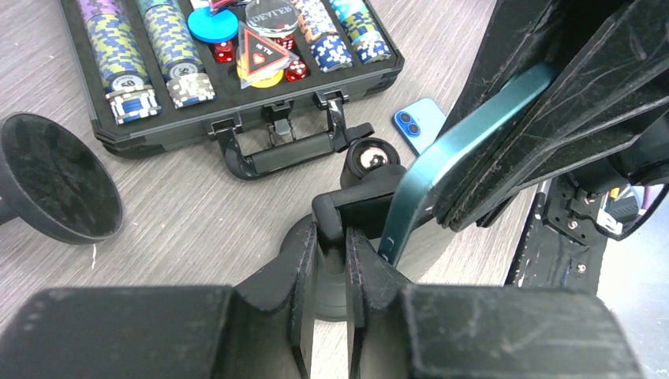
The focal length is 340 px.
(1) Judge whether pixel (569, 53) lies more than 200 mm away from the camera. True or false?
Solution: false
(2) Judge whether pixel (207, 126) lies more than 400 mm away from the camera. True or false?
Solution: false
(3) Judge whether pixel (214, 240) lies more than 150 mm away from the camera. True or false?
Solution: true
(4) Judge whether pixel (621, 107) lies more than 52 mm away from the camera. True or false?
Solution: true
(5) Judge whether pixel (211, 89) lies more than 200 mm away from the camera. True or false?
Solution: true
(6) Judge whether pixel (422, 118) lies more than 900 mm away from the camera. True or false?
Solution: false
